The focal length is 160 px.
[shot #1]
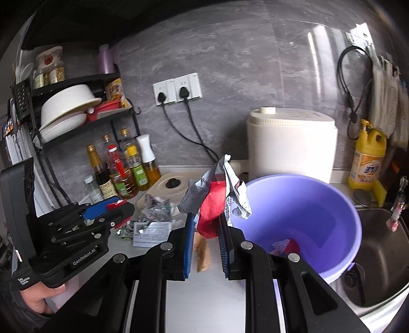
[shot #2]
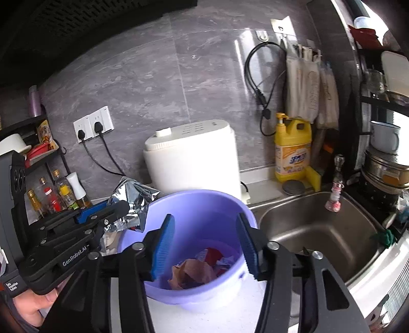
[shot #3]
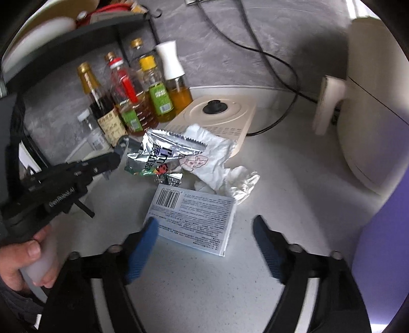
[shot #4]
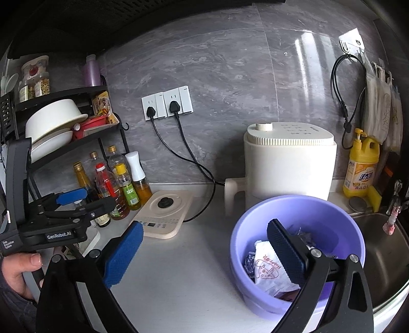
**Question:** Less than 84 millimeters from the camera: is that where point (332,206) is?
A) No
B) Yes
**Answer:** A

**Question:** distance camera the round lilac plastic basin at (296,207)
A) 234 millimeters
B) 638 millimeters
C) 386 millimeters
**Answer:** A

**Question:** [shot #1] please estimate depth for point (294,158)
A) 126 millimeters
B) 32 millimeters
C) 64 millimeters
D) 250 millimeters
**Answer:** D

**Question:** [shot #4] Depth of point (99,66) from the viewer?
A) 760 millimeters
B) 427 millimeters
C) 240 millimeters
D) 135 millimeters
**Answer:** B

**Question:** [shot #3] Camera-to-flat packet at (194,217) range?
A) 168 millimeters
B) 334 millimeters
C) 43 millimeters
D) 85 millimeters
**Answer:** A

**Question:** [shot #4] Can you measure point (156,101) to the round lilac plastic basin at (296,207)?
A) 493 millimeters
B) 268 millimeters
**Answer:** A

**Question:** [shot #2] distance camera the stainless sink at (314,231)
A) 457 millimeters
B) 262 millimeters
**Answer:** A

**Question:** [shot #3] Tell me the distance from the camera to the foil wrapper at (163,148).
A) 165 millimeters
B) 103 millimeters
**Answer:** A

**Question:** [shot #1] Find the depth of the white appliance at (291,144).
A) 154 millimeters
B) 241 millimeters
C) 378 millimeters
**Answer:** B

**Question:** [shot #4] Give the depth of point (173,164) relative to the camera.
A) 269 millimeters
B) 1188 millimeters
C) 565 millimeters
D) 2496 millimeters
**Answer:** C

